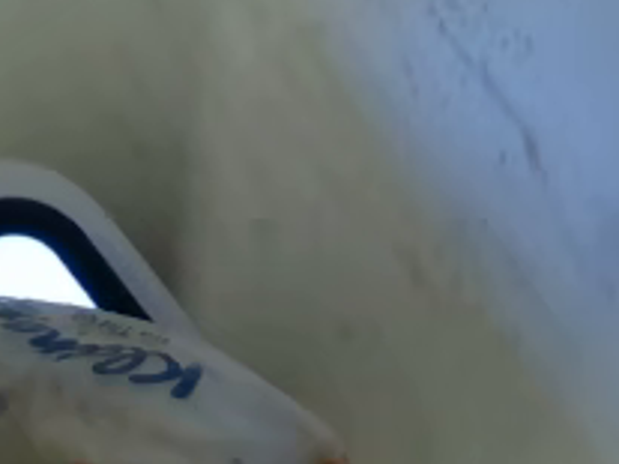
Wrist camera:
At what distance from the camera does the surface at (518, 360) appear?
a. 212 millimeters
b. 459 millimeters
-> a. 212 millimeters
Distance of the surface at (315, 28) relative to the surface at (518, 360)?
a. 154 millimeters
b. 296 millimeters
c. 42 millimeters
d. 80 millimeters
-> d. 80 millimeters
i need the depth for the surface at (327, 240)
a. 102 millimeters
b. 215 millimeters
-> b. 215 millimeters
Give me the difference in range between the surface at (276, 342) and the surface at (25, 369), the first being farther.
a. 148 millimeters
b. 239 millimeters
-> a. 148 millimeters
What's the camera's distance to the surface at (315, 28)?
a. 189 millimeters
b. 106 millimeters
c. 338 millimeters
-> a. 189 millimeters
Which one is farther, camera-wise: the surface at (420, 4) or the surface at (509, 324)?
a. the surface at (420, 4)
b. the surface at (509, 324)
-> b. the surface at (509, 324)
